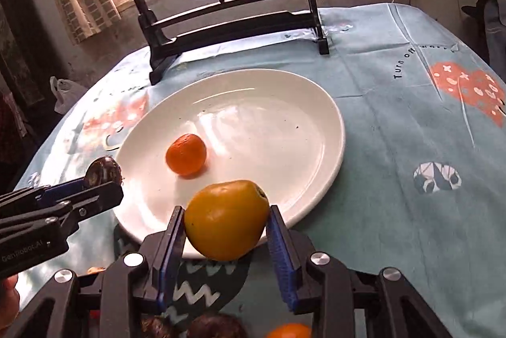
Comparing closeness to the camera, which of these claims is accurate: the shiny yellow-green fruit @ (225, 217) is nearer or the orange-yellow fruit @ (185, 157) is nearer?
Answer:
The shiny yellow-green fruit is nearer.
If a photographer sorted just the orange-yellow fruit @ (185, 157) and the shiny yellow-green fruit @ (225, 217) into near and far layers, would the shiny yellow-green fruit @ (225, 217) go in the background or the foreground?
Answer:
The foreground.
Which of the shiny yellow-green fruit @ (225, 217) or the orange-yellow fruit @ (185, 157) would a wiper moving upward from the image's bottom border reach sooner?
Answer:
The shiny yellow-green fruit.
